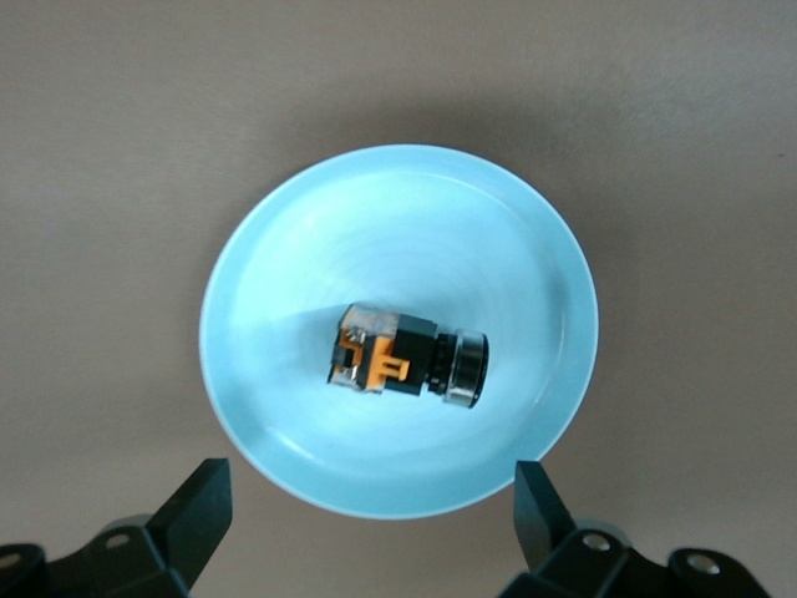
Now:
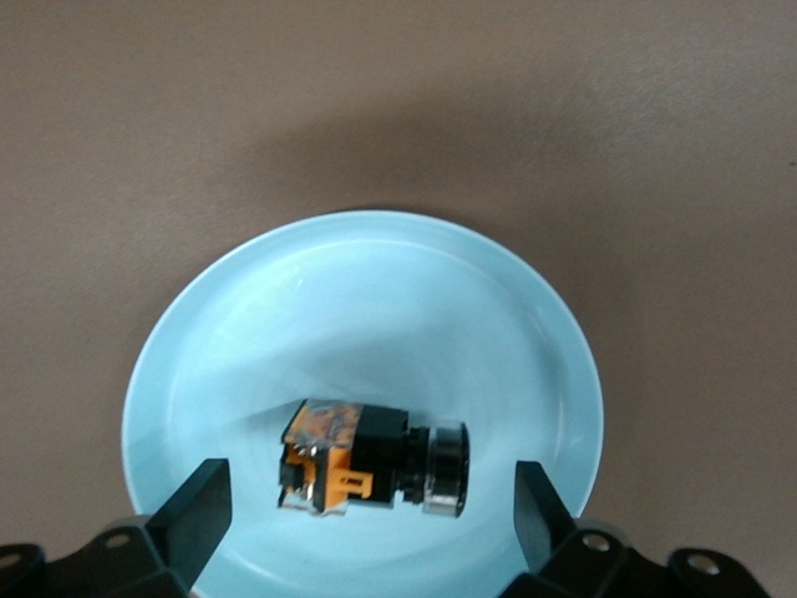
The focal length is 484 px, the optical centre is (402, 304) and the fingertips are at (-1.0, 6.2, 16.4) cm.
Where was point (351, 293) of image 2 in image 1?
[398, 218]
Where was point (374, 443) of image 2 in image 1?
[412, 338]
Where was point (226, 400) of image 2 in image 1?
[286, 296]
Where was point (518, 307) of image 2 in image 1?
[537, 245]
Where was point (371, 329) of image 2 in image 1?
[412, 250]
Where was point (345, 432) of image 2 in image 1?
[388, 328]
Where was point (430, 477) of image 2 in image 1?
[454, 372]
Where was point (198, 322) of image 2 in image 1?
[269, 230]
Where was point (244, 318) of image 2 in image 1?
[305, 232]
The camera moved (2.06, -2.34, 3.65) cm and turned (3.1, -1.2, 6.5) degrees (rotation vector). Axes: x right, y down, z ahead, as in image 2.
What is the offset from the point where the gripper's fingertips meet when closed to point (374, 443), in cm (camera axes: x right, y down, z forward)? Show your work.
Match in image 1: (412, 338)
Lens distortion: small
Without the rotation = (412, 338) rotated by (-3.1, 1.2, -6.5) degrees = (428, 362)
Disparity in y = 362 - 443 = -81 px
Pixels from centre = 362 - 304 = 58 px
Depth = (focal length * move down - pixels from centre * move ahead) / disparity = (484 * (-2.34) - 58 * 3.65) / (-81) = (-1132.56 - 211.7) / (-81) = -1344.26 / (-81) = 16.6 cm
Right of the camera = (x - centre x) * depth / focal length = (374 - 402) * 16.6 / 484 = -1.0 cm
Down from the camera = (y - centre y) * depth / focal length = (443 - 304) * 16.6 / 484 = 4.8 cm
Offset = (right, down, depth) - fingertips = (-1.0, 4.8, 16.6) - (-1.0, 6.2, 16.4) = (0.0, -1.4, 0.2) cm
Would closing now pinch that exact spot? maybe
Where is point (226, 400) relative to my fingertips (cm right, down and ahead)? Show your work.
Match in image 1: (286, 296)
Lens distortion: small
Without the rotation = (286, 296) rotated by (-3.1, 1.2, -6.5) degrees = (298, 335)
Disparity in x = 298 - 226 = 72 px
Pixels from centre = 298 - 402 = -104 px
Depth = (focal length * move right - pixels from centre * move ahead) / disparity = (484 * 2.06 - (-104) * 3.65) / 72 = (997.04 - (-379.6)) / 72 = 1376.64 / 72 = 19.1 cm
Right of the camera = (x - centre x) * depth / focal length = (226 - 402) * 19.1 / 484 = -6.9 cm
Down from the camera = (y - centre y) * depth / focal length = (400 - 304) * 19.1 / 484 = 3.8 cm
Offset = (right, down, depth) - fingertips = (-6.9, 3.8, 19.1) - (-1.0, 6.2, 16.4) = (-5.9, -2.4, 2.7) cm
Would closing now pinch that exact spot? no
